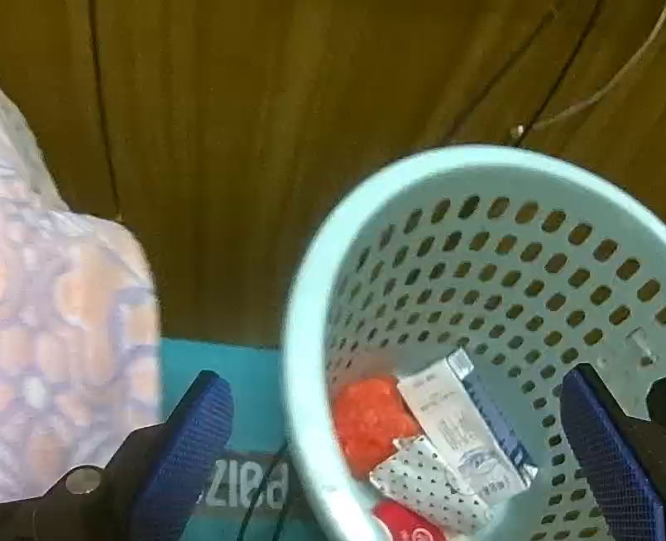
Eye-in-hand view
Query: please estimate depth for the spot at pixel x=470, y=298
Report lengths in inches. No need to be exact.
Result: 15 in.
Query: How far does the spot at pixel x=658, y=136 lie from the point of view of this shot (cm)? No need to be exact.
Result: 38 cm.
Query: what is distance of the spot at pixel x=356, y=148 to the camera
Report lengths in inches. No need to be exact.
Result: 18 in.
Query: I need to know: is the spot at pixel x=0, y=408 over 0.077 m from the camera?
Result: Yes.
